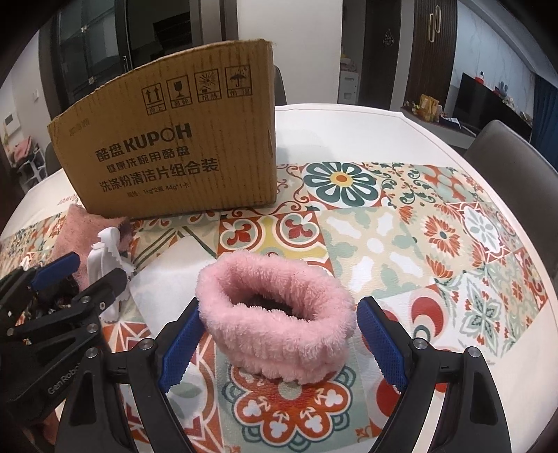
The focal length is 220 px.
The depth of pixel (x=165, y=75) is 10 cm.
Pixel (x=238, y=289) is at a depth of 11 cm.
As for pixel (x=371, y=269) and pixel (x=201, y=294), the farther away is pixel (x=371, y=269).
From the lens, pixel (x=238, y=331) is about 9 cm away.
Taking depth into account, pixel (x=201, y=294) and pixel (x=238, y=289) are 2 cm apart.
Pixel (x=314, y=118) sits 39 cm from the camera.
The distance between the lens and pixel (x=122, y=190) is 17 cm.
